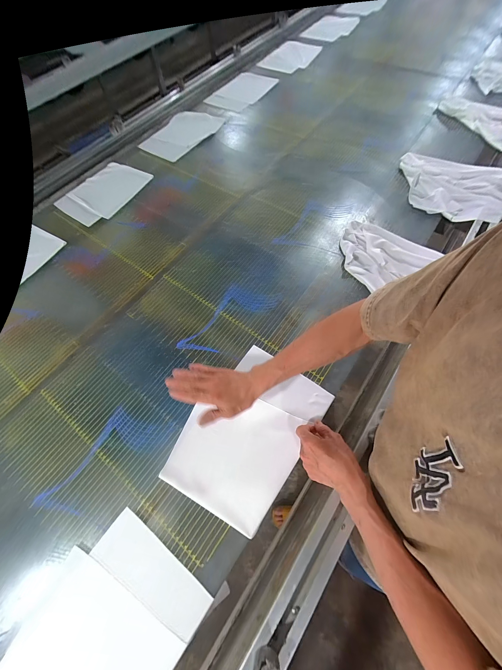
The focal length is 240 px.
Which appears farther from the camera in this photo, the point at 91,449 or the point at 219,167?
the point at 219,167

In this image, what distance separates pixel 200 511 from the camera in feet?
1.432

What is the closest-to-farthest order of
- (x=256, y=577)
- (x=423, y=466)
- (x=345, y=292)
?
1. (x=423, y=466)
2. (x=256, y=577)
3. (x=345, y=292)

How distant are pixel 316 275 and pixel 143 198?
0.625 m

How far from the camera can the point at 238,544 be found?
0.414 metres

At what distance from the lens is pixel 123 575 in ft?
1.333

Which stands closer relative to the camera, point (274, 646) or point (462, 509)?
point (462, 509)

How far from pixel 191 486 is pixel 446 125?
1.382m

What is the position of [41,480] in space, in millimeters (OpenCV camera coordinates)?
(-408, 282, 472)

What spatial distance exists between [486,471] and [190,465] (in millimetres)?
436

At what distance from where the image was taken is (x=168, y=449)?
480mm

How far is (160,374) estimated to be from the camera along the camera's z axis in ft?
1.812

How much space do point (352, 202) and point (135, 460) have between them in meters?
0.909

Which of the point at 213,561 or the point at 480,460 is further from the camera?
the point at 213,561

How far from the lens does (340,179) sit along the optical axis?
82.6 centimetres

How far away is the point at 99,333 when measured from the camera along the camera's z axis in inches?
23.74

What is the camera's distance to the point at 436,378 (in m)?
0.253

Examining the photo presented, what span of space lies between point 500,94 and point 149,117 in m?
1.352

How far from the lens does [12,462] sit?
48.3cm

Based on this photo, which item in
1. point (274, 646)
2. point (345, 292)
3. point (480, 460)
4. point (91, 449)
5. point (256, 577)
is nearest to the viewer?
point (480, 460)

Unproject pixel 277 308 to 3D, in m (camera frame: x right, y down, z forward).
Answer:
(0.067, -0.066, 0.612)

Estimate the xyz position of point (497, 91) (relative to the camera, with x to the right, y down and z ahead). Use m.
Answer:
(0.916, -0.904, 0.901)

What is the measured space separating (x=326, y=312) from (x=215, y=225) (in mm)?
433
